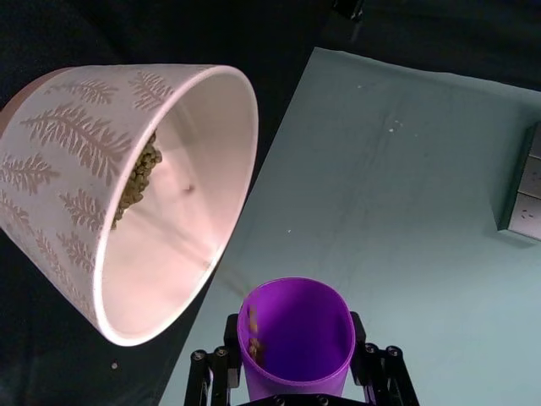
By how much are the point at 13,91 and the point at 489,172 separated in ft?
2.909

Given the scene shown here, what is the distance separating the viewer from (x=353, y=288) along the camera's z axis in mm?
753

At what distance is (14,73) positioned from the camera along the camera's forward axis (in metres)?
0.135

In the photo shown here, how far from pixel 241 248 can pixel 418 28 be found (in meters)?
0.658

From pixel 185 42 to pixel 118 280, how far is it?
16.7cm

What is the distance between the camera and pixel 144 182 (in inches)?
8.27

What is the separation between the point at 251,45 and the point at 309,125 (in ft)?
1.736

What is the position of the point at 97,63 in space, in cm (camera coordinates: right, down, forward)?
(-8.9, -7.2, 17.0)

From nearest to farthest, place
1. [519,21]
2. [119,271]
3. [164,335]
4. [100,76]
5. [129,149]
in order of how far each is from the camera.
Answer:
[129,149]
[100,76]
[119,271]
[164,335]
[519,21]

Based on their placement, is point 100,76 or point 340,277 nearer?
point 100,76

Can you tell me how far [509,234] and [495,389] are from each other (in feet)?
1.066

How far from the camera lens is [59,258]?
0.364 ft

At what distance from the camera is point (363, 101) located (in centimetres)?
84.7

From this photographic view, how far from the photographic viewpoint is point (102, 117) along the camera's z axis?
108 millimetres

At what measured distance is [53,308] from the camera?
205mm

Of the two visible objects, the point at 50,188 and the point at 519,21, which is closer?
the point at 50,188

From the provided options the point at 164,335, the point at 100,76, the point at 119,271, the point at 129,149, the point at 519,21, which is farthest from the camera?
the point at 519,21

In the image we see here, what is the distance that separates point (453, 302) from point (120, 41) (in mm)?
785

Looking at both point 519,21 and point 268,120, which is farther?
point 519,21

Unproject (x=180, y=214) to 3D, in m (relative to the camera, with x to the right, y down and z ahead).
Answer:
(-0.059, 0.007, 0.219)

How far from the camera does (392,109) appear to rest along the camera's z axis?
833 mm

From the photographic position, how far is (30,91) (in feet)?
0.434

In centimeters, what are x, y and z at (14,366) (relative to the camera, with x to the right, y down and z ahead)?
(-14.8, 9.5, 19.2)
